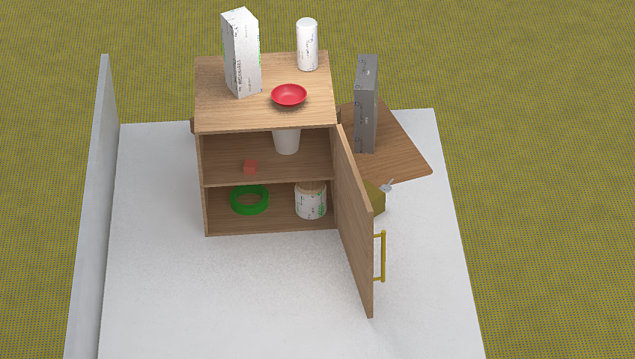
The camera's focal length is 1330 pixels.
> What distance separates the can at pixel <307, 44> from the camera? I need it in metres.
3.32 m.
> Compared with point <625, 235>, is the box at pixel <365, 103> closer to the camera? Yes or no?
Yes.
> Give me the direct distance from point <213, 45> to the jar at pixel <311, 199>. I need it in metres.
2.41 m.
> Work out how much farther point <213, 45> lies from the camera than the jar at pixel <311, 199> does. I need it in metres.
2.29 m.
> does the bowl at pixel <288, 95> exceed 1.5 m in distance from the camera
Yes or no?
Yes.
